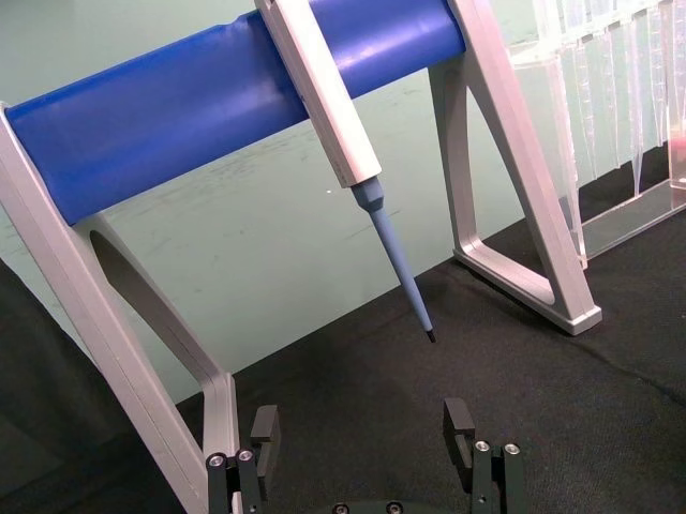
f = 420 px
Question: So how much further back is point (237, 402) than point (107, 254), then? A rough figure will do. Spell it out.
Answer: Four inches

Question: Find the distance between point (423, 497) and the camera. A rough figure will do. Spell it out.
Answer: Nine inches

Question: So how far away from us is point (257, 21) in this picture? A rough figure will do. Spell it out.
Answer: Nine inches

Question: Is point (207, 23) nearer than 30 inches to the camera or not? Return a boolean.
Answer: True

